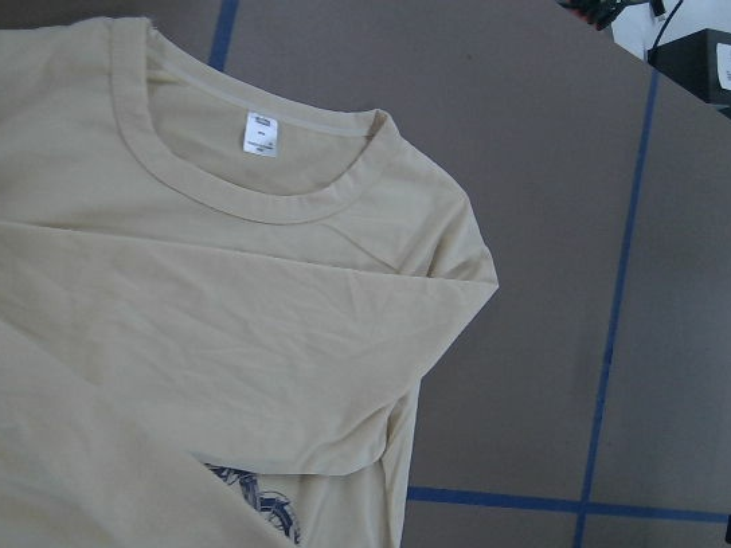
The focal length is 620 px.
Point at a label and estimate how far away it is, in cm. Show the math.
Pixel: (261, 128)
Edge pixels: (259, 153), (264, 116)
Apparent size = √((264 − 259)² + (153 − 116)²) = 37 px
Physical size ≈ 2.4 cm
Distance = focal length × physical size / apparent size = 620 × 2.4 / 37 = 40.2 cm
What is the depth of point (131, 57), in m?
0.34
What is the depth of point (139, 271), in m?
0.34
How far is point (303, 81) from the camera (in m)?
0.40
